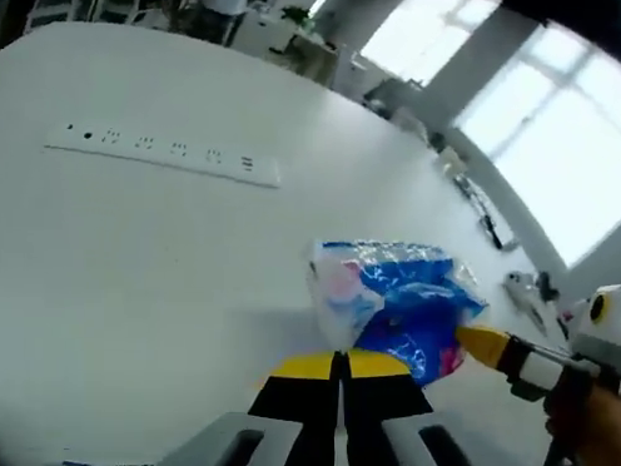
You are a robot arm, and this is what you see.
(1) How far off is the long white power strip located at x=167, y=153 from whoever took this picture? In cm, please. Return JSON.
Solution: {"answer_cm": 24.1}
(2) For this image, determine the depth of the blue plastic pack located at x=403, y=305. In cm, please. Return JSON.
Solution: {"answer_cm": 14.2}
(3) Let me know the depth of the point at x=346, y=29. In cm, please. Return JSON.
Solution: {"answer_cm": 366.3}
(4) Can you tell me whether the point at x=456, y=112 or the point at x=114, y=135 is closer to the camera? Return JSON.
Solution: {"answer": "point at x=114, y=135"}
(5) what's the real distance the point at x=502, y=283 to the blue plastic pack located at x=403, y=305
In cm, please. Return JSON.
Solution: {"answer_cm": 60.8}
(6) Going by depth from the camera, is the point at x=502, y=283 the nearer one relative to the point at x=195, y=300? Return JSON.
Solution: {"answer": false}
(7) The point at x=205, y=41 vs the point at x=144, y=355: is the first one nearer the camera? Return JSON.
Solution: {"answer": false}
(8) How far from the long white power strip located at x=167, y=153 is the point at x=114, y=135? In cm, please. Return JSON.
Solution: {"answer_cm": 6.9}
